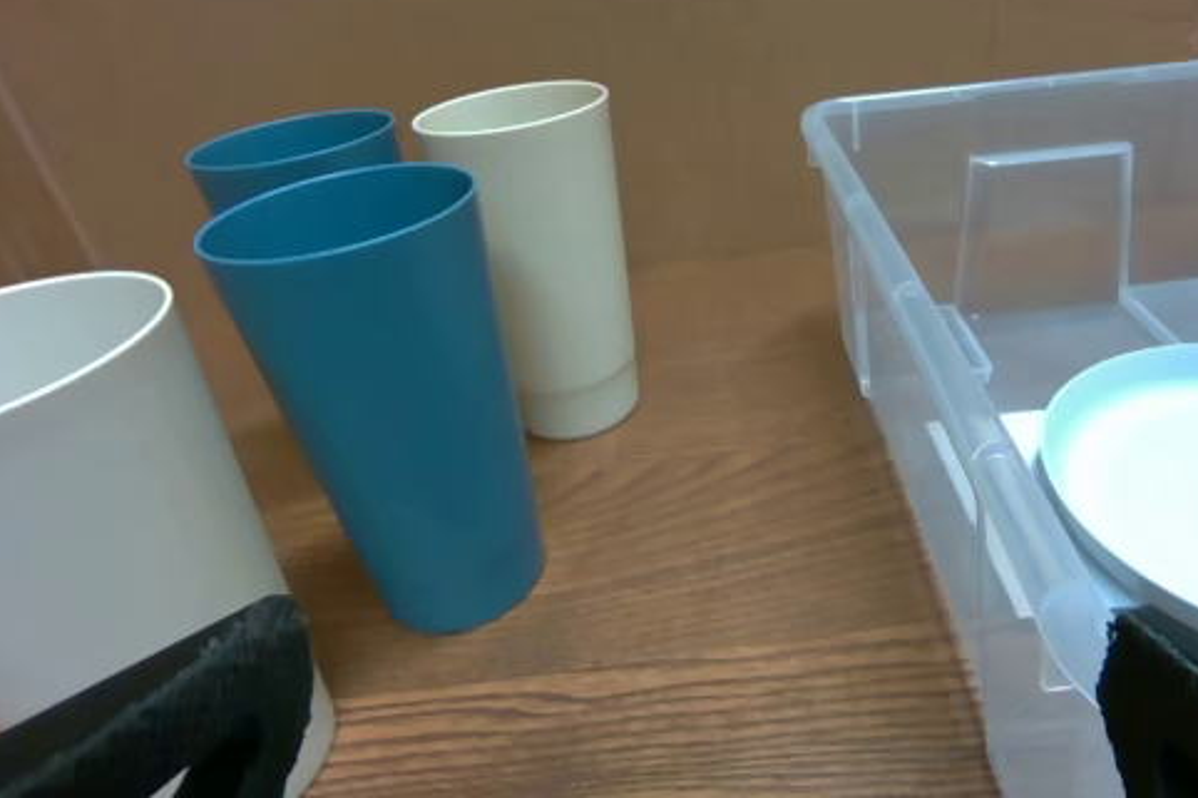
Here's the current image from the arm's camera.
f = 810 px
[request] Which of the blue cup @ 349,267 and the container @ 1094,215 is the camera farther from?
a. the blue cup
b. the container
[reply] b.
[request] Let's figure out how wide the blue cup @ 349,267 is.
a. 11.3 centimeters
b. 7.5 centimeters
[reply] b.
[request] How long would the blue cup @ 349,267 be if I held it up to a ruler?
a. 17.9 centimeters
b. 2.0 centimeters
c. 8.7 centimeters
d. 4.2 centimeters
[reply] a.
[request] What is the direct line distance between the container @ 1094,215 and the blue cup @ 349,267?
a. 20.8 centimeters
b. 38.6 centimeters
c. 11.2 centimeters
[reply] b.
